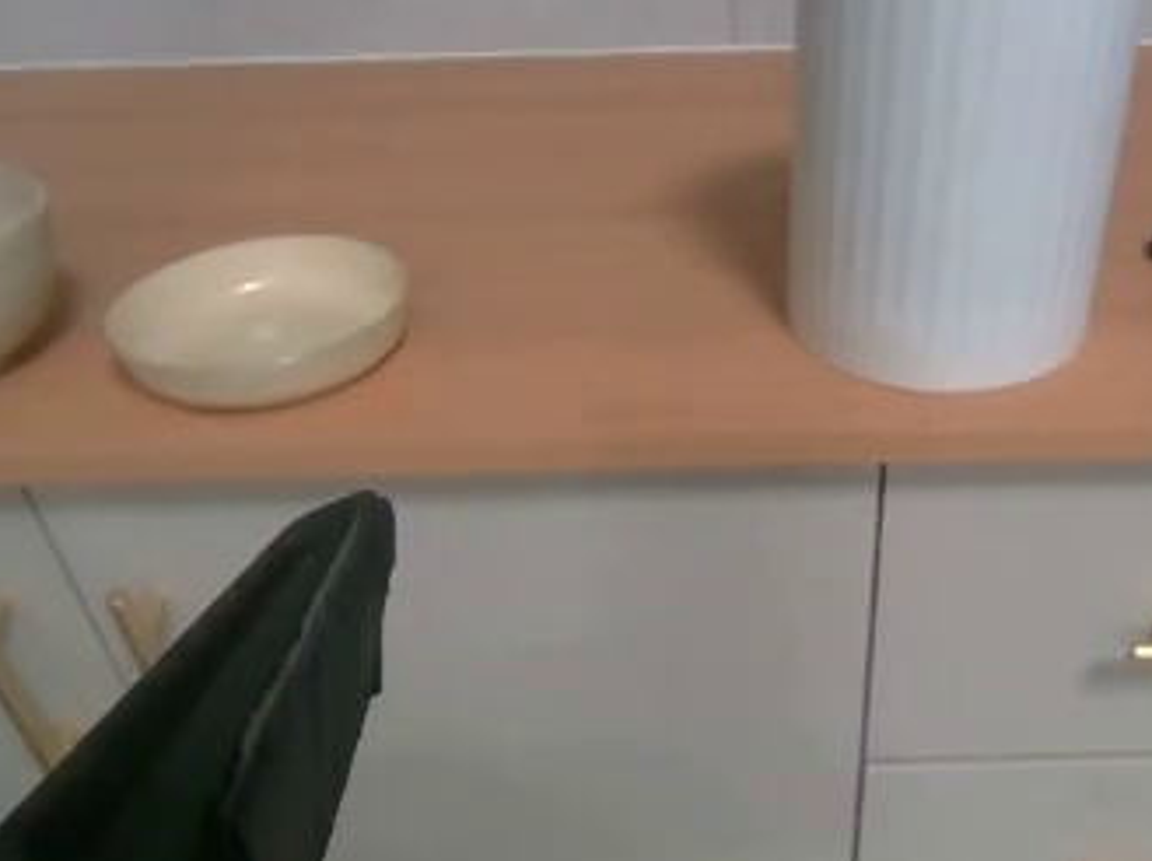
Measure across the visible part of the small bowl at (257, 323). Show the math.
True size: about 12.4 cm
Endpoints: (113, 347), (403, 299)
Size in the image = sqrt((403 - 113)^2 + (347 - 299)^2) = 294 px
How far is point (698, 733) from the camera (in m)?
0.597
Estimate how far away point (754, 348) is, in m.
0.516
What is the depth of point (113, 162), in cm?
72.0
